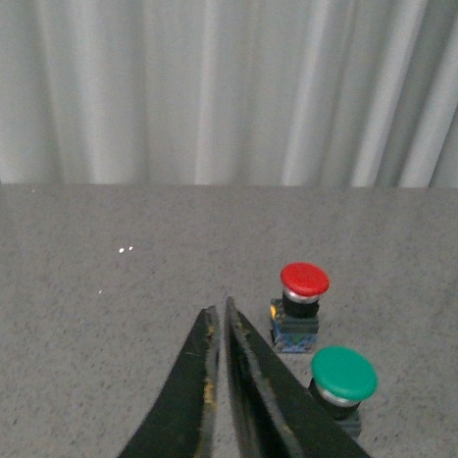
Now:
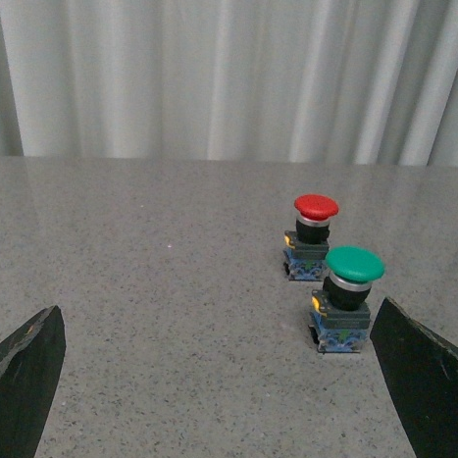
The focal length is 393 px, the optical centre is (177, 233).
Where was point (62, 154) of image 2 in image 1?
[41, 180]
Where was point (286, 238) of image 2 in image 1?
[272, 309]
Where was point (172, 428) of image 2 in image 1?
out of view
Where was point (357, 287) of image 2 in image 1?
[345, 403]
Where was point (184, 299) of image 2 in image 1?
[160, 382]
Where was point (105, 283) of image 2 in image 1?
[75, 361]
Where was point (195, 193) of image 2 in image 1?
[179, 231]
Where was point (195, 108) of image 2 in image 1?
[180, 131]
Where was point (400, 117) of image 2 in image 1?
[400, 137]
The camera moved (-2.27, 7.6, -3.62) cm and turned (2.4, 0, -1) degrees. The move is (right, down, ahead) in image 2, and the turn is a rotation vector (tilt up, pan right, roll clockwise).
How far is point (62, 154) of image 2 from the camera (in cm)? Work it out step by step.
Same point in image 1: (41, 180)
Lens distortion: small
Without the rotation = (41, 180) rotated by (-2.4, 0, 1) degrees = (42, 194)
Shift in y = 194 - 154 = 40 px
Pixels from centre = 194 - 233 = -39 px
Depth = (focal length × move down - pixels from centre × move ahead) / shift = (393 × 7.6 - (-39) × (-3.62)) / 40 = (2986.8 - 141.18) / 40 = 2845.62 / 40 = 71.1 cm
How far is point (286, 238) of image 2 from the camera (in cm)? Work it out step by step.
Same point in image 1: (272, 309)
Lens distortion: small
Without the rotation = (272, 309) rotated by (-2.4, 0, 1) degrees = (271, 328)
Shift in y = 328 - 238 = 90 px
Pixels from centre = 328 - 233 = 95 px
Depth = (focal length × move down - pixels from centre × move ahead) / shift = (393 × 7.6 - 95 × (-3.62)) / 90 = (2986.8 - (-343.9)) / 90 = 3330.7 / 90 = 37.0 cm
